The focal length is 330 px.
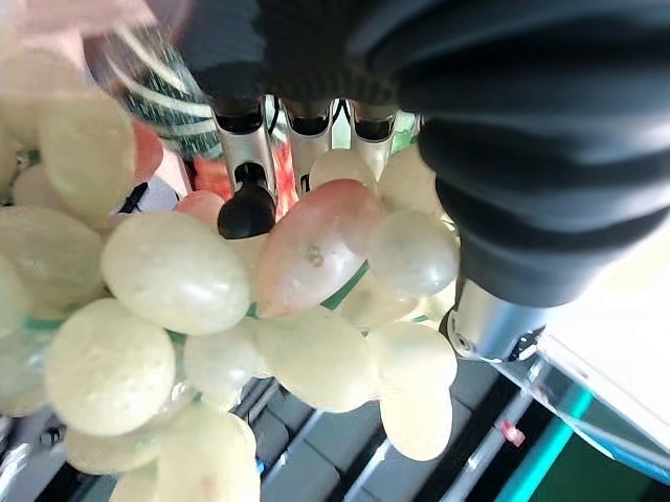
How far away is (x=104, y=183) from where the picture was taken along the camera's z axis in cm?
8.1

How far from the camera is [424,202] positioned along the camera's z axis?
9.5cm

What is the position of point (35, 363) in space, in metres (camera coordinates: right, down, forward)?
(-0.067, 0.021, 0.071)

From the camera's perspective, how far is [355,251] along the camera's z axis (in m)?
0.08

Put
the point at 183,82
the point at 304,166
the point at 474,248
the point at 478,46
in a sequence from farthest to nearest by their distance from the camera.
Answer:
1. the point at 183,82
2. the point at 304,166
3. the point at 474,248
4. the point at 478,46

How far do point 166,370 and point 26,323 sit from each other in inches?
1.19

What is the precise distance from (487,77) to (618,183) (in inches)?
0.83

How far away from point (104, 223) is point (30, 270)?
2.2cm

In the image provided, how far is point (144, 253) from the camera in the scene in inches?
2.70

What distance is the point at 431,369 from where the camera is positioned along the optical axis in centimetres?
9.7

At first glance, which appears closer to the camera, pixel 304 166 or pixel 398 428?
pixel 398 428

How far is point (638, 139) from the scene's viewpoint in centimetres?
3.7

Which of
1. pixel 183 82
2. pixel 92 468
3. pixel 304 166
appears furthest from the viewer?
pixel 183 82

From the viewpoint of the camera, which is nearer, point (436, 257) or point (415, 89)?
point (415, 89)

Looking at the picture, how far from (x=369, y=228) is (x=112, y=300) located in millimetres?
63

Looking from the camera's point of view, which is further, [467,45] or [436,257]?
[436,257]

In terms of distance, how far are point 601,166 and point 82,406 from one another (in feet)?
0.32

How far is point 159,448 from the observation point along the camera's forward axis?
0.299 ft

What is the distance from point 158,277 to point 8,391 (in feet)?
0.14

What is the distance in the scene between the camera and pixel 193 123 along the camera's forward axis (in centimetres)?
28.5

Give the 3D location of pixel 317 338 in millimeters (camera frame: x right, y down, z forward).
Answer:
(-7, 19, 89)

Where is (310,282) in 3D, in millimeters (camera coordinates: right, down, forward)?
(-8, 3, 80)

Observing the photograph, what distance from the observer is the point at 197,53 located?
0.204ft
